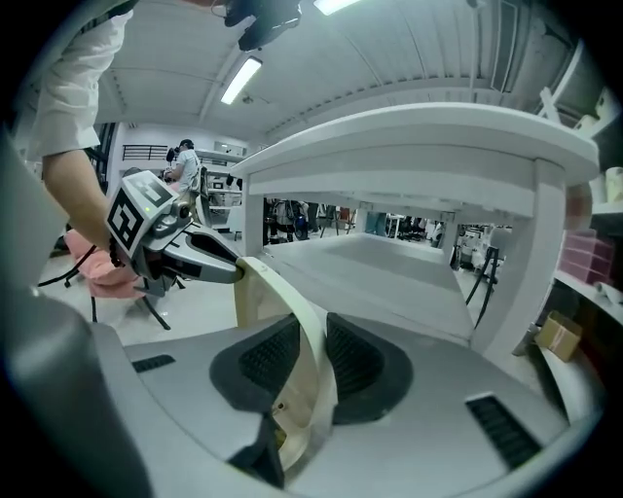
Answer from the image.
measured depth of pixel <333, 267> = 0.30 metres
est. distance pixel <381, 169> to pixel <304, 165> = 0.11 metres
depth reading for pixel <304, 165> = 0.20 metres
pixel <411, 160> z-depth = 0.11 metres
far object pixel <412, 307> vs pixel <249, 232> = pixel <249, 232>
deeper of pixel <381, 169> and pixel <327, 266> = pixel <327, 266>
